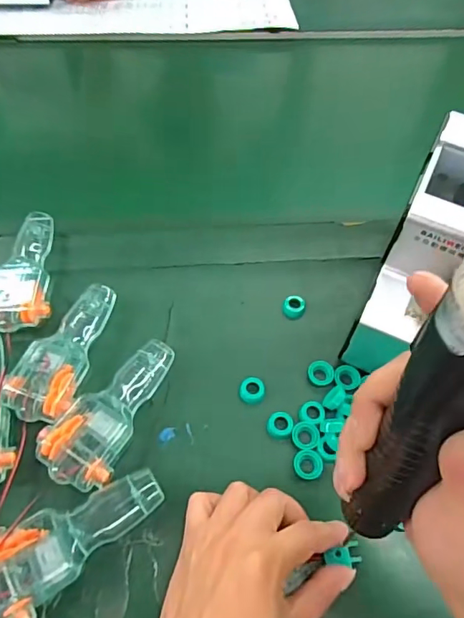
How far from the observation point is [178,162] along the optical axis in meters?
1.239

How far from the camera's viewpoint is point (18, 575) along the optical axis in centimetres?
31.8

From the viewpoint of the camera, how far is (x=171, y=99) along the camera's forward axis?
46.38 inches

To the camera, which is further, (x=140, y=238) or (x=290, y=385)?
(x=140, y=238)

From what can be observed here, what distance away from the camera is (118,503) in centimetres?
34.4

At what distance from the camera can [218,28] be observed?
2.383ft

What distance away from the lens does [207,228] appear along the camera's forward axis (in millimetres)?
518

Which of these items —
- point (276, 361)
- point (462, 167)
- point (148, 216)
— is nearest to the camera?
point (462, 167)

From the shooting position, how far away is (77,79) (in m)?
0.908

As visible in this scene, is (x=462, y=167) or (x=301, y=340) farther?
(x=301, y=340)

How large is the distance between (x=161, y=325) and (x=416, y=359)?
289mm

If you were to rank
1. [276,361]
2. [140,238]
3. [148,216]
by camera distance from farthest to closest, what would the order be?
[148,216]
[140,238]
[276,361]

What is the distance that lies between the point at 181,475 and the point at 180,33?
0.657m

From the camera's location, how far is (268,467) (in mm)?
374

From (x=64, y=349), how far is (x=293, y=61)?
160.2 centimetres

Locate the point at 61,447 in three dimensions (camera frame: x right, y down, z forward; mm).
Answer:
(-126, 102, 358)

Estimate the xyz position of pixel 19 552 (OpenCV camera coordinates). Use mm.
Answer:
(-139, 159, 322)

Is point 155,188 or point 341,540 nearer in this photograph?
point 341,540

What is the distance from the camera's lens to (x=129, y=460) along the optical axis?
14.61 inches

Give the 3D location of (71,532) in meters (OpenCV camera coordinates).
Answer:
(-0.107, 0.149, 0.326)

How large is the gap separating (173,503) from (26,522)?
0.099 m

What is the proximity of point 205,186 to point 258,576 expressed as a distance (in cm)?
111.1

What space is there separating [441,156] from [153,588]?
38.3 cm
